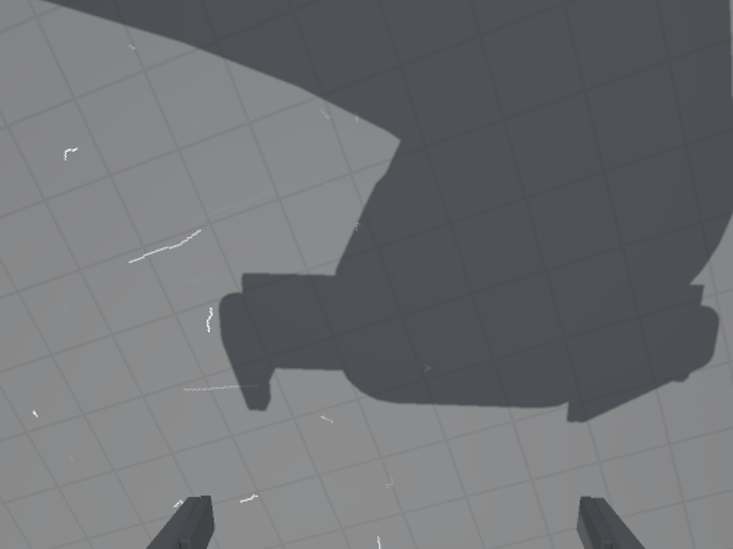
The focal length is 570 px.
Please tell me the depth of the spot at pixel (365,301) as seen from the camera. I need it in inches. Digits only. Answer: 6.0
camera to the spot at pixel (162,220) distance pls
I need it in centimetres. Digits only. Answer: 15.2
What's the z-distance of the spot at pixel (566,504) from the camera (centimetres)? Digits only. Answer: 16.1
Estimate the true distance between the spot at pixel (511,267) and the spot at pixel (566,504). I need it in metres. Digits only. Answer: 0.073
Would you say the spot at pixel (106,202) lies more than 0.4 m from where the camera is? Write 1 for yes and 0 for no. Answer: 0
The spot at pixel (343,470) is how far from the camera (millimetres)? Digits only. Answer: 165
